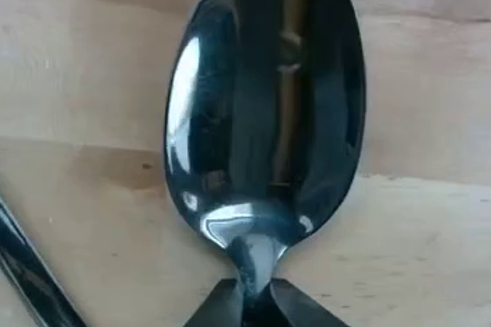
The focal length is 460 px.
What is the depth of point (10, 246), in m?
0.09
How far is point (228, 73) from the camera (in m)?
0.08
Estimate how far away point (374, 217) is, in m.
0.10
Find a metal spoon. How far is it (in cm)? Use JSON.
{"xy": [266, 111], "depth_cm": 8.6}
